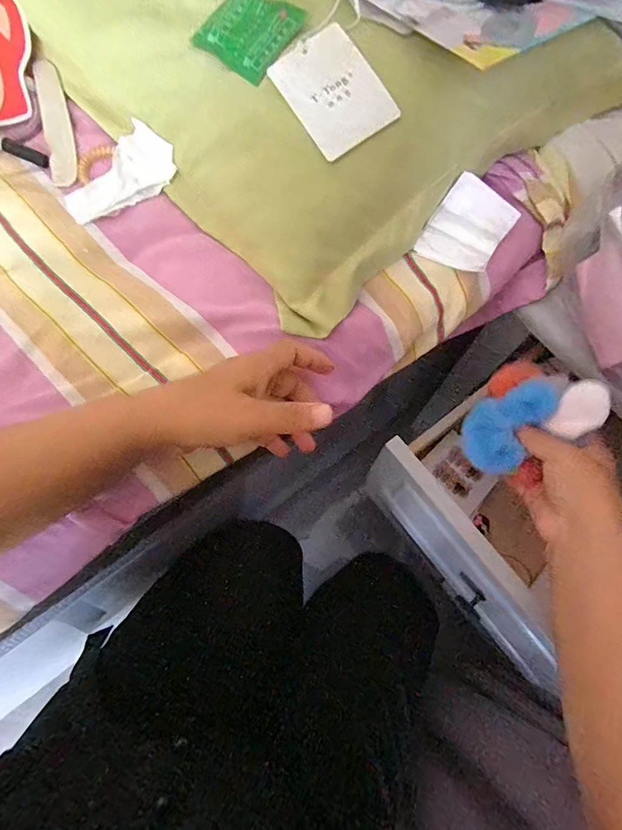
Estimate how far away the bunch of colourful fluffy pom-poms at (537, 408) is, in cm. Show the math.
Endpoints: (485, 474), (590, 380)
Real size ≈ 12.3 cm
Apparent size = sqrt((590 - 485)^2 + (474 - 380)^2) = 141 px
Focal length ≈ 420 px
Distance from the camera = focal length * real size / apparent size = 420 * 12.3 / 141 = 36.6 cm
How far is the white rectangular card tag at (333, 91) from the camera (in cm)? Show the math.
Endpoints: (296, 40), (366, 140)
Real size ≈ 9.4 cm
Apparent size = sqrt((366 - 296)^2 + (140 - 40)^2) = 122 px
Distance from the camera = focal length * real size / apparent size = 420 * 9.4 / 122 = 32.4 cm
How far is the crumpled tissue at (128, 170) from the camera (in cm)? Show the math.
Endpoints: (158, 135), (78, 224)
Real size ≈ 10.8 cm
Apparent size = sqrt((158 - 78)^2 + (224 - 135)^2) = 120 px
Distance from the camera = focal length * real size / apparent size = 420 * 10.8 / 120 = 37.8 cm
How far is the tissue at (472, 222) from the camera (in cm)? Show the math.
Endpoints: (483, 181), (430, 261)
Real size ≈ 8.8 cm
Apparent size = sqrt((483 - 430)^2 + (261 - 181)^2) = 96 px
Distance from the camera = focal length * real size / apparent size = 420 * 8.8 / 96 = 38.5 cm
